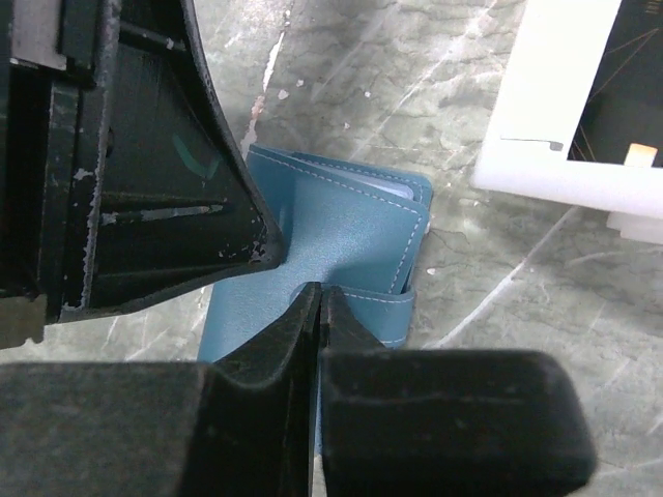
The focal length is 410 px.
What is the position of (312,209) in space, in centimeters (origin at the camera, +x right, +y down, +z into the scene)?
(-1.0, -1.4, 15.4)

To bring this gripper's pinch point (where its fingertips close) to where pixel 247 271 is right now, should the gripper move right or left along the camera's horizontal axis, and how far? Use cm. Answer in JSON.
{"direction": "left", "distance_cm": 2.9}

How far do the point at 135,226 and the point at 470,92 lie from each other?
0.416ft

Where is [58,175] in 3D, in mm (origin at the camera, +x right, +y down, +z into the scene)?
(-53, -13, 76)

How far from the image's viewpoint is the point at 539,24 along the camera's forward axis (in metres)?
0.120

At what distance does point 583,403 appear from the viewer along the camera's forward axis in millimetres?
157

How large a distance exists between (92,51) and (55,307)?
0.168 feet

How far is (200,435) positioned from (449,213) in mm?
143

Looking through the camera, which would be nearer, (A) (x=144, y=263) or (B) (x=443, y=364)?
(B) (x=443, y=364)

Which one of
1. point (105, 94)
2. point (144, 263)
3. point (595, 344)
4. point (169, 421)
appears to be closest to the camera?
point (169, 421)

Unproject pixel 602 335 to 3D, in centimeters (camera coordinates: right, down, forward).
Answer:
(10.0, 3.4, 15.3)

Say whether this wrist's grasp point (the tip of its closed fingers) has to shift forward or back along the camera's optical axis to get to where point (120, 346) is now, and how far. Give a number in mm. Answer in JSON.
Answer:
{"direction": "forward", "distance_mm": 49}

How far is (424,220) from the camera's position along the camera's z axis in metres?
0.143

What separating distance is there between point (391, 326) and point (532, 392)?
4.79 inches

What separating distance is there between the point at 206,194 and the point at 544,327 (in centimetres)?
13.3

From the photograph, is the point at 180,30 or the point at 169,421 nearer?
the point at 169,421

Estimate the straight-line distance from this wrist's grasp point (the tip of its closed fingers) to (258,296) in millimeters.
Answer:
34

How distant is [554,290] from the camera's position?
0.510 feet

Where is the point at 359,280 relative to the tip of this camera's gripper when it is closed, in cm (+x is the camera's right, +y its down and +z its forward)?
(1.1, -0.4, 0.3)

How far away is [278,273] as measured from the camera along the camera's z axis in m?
0.162

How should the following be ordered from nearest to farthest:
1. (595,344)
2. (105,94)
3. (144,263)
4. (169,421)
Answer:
(169,421) < (105,94) < (144,263) < (595,344)

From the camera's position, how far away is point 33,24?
2.46 inches

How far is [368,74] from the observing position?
16.3cm

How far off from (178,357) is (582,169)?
0.180 meters

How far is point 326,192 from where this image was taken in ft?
0.496

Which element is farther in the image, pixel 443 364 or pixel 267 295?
pixel 267 295

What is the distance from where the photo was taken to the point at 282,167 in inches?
6.10
